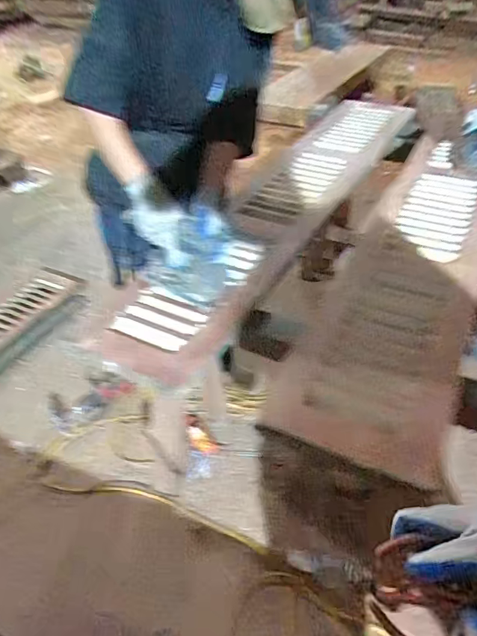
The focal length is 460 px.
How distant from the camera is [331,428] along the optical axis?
728mm

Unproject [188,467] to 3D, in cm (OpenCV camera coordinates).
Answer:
(-15.8, 47.3, 145.8)

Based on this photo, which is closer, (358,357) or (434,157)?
(358,357)

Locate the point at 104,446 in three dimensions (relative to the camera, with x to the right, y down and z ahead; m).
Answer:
(-0.447, 0.429, 1.534)

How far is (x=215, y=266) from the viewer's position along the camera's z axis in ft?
2.992

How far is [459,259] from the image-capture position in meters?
1.071

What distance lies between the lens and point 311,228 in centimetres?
129.6

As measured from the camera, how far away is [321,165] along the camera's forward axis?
146.0 cm

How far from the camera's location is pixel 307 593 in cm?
122.6

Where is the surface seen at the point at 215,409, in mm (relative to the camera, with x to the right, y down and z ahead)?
(-82, 327, 1647)

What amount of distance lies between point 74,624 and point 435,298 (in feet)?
3.927

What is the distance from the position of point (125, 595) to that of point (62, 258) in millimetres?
1497

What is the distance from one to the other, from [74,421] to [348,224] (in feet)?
4.795

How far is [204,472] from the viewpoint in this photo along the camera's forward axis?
1454mm

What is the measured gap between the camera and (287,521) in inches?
54.38

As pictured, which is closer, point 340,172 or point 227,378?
point 340,172

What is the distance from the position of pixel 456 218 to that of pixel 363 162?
1.624 feet

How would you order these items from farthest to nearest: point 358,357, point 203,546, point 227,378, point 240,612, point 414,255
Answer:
point 227,378 → point 203,546 → point 240,612 → point 414,255 → point 358,357

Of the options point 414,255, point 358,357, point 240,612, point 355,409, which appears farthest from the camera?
point 240,612

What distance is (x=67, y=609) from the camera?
3.946ft

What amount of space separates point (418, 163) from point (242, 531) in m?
1.288

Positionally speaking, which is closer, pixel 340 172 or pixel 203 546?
pixel 203 546

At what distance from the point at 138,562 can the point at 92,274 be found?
132.9 centimetres
